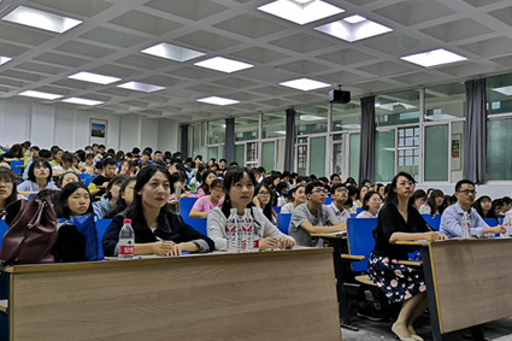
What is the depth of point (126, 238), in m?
2.216
